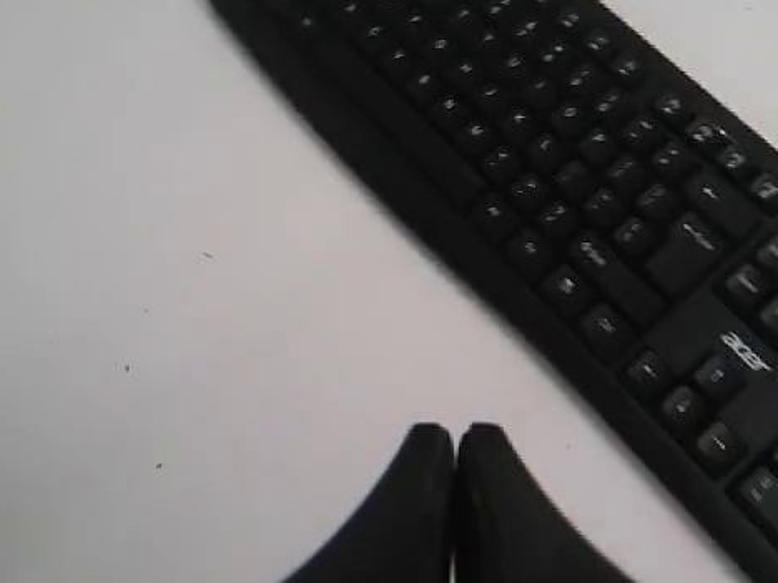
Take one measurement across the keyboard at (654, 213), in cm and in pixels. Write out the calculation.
Actual size ≈ 14.0 cm
Edges: (526, 338), (745, 127)
Size in pixels = sqrt((745 - 526)^2 + (338 - 127)^2) = 304 px
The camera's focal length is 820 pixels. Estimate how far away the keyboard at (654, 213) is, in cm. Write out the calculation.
Depth = focal length * actual size / size in pixels = 820 * 14.0 / 304 = 37.8 cm
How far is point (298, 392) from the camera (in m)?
0.375
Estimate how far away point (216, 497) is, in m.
0.362
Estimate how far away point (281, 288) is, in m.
0.390
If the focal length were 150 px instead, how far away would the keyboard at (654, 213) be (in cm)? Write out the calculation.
Depth = focal length * actual size / size in pixels = 150 * 14.0 / 304 = 6.9 cm
